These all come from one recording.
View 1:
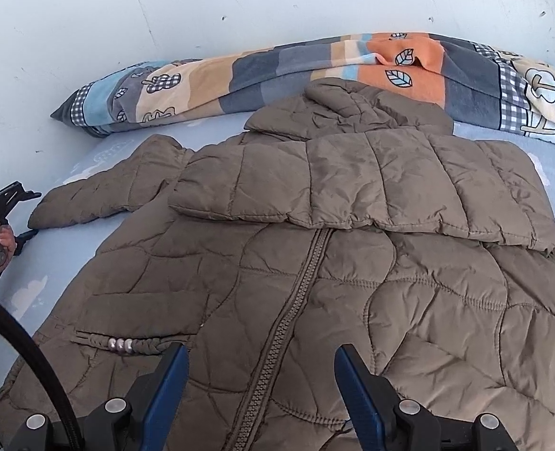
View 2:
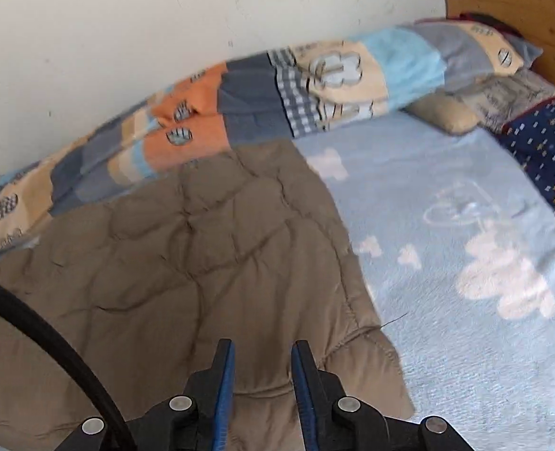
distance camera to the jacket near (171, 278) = 20.2 cm
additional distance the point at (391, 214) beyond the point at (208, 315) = 16.6 cm
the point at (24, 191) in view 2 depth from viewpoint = 55.9 cm
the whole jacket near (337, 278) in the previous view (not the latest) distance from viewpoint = 20.2 cm
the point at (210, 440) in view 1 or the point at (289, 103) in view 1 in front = the point at (210, 440) in view 1
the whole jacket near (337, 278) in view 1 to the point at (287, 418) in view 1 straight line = 10.3 cm
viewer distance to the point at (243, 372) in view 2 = 14.2 cm
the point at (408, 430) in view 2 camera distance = 6.0 cm
